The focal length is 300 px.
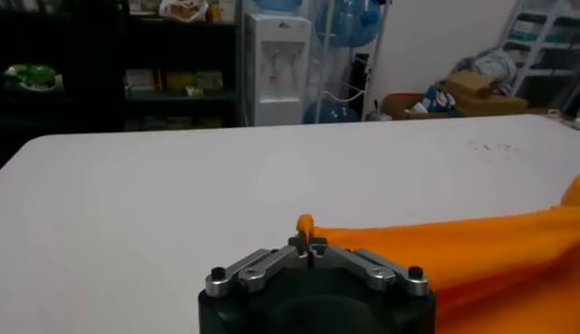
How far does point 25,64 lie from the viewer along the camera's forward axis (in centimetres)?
139.9

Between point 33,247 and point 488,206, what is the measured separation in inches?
23.22

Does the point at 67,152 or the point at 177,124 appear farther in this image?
the point at 177,124

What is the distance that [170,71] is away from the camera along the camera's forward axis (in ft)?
5.547

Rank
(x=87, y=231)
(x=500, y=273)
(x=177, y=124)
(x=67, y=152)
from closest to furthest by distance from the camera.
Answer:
(x=500, y=273) → (x=87, y=231) → (x=67, y=152) → (x=177, y=124)

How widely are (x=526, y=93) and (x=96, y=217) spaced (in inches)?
118.24

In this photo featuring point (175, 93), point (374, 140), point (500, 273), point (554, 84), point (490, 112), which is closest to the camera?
point (500, 273)

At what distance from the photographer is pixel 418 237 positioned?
0.268 metres

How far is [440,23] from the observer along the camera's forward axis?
215.0cm

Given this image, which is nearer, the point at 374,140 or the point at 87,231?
the point at 87,231

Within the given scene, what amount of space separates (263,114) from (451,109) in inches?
54.90

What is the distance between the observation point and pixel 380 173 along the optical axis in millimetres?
501

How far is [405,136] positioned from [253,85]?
45.07 inches

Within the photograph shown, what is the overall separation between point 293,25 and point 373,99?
1.063 metres

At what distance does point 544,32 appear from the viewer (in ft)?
7.106

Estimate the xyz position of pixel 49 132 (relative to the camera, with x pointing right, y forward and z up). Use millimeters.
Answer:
(-702, 850, 108)

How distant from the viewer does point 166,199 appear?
403 mm

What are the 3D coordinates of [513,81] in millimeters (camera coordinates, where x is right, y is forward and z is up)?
(1722, 2299, 689)

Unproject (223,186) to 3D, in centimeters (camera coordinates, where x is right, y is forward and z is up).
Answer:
(-10.2, 43.7, -2.4)

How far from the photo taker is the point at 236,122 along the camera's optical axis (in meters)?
1.946

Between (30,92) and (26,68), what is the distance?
0.107 metres

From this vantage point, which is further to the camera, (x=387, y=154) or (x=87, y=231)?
(x=387, y=154)

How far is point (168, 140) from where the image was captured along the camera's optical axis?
537mm
